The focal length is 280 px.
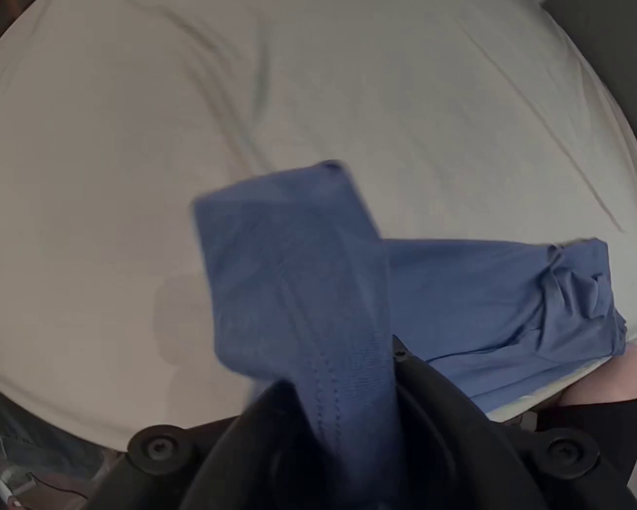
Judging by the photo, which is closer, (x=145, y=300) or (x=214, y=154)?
(x=145, y=300)

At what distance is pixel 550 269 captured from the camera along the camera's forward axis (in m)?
0.251

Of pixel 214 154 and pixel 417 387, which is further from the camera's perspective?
pixel 214 154

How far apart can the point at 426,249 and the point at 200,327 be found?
0.209 metres

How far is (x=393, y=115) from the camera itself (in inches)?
11.07

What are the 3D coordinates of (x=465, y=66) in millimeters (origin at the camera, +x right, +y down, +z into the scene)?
(228, -303, 331)

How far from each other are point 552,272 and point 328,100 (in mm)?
335

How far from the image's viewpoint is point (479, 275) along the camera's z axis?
0.794 feet

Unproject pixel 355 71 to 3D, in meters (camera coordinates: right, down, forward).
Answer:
(0.039, -0.225, 0.290)

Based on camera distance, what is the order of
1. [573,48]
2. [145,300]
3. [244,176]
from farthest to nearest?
[573,48] → [244,176] → [145,300]

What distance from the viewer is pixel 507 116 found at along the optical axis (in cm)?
31.6

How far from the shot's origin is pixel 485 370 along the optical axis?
0.221 meters

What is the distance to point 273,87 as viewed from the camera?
0.879ft

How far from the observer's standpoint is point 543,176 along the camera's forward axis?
0.298m

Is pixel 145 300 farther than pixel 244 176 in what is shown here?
No

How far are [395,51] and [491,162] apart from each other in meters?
0.213

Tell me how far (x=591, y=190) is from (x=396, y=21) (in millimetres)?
464

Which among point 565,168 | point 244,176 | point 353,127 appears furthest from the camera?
point 565,168

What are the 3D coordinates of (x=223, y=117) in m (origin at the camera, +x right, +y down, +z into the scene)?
(-0.102, -0.134, 0.252)

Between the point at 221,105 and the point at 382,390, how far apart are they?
0.948 feet

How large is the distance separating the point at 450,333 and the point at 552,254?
0.185 metres

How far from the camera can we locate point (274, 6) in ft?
1.002

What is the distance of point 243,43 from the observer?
279 millimetres
